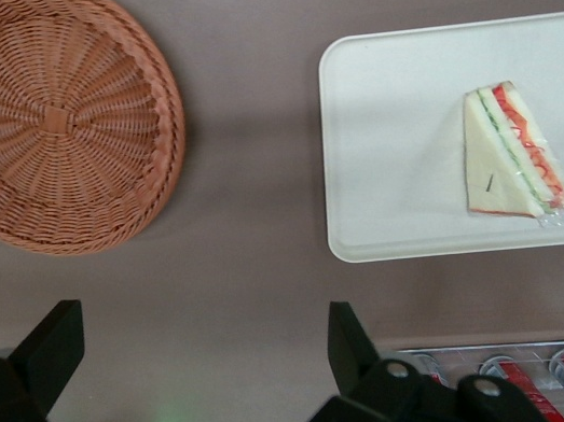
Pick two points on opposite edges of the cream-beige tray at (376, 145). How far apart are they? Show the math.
True span ~ 26.9 cm
Edges: (446, 26), (465, 252)
Apparent span = sqrt((465 - 446)**2 + (252 - 26)**2) = 227 px
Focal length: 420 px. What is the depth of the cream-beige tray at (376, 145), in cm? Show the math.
Distance = focal length * true span / apparent span = 420 * 26.9 / 227 = 49.8 cm
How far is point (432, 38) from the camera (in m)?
0.436
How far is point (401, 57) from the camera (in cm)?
44.3
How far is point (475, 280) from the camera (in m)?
0.527
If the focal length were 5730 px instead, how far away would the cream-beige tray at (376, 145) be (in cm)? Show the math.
Distance = focal length * true span / apparent span = 5730 * 26.9 / 227 = 679.0 cm
